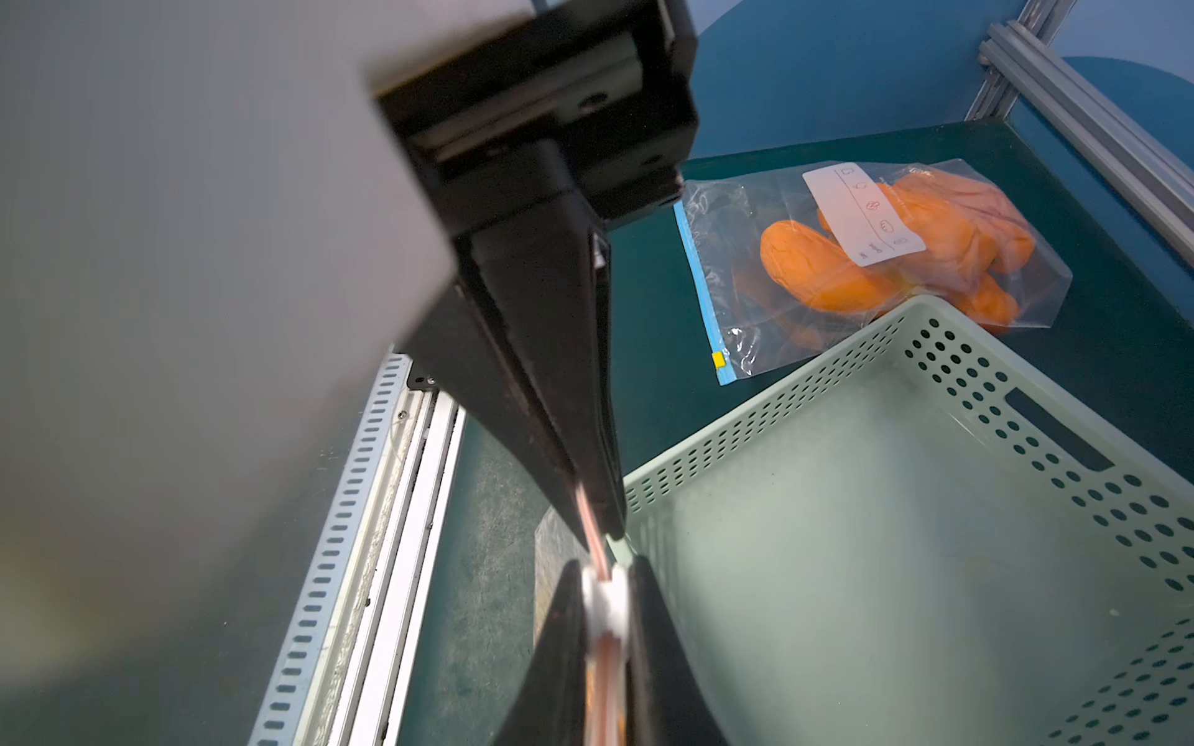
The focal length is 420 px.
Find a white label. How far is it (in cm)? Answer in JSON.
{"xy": [872, 234], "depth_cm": 39.3}
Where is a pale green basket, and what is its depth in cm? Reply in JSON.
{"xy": [918, 545], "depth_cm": 33.5}
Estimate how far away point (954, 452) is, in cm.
36.7
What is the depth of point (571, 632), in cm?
7.3
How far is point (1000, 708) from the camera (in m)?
0.280
